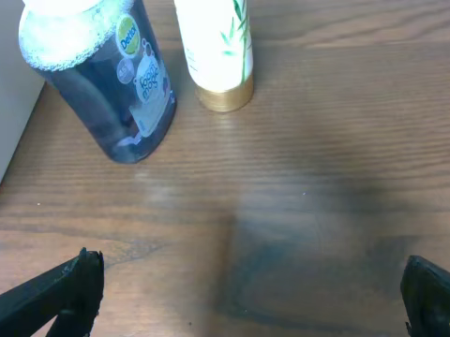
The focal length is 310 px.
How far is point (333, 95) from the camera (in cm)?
24.6
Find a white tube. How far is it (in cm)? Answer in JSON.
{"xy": [218, 47], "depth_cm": 19.3}
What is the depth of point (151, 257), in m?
0.187
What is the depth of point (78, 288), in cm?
8.3
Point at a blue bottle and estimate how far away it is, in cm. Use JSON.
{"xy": [118, 79], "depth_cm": 17.2}
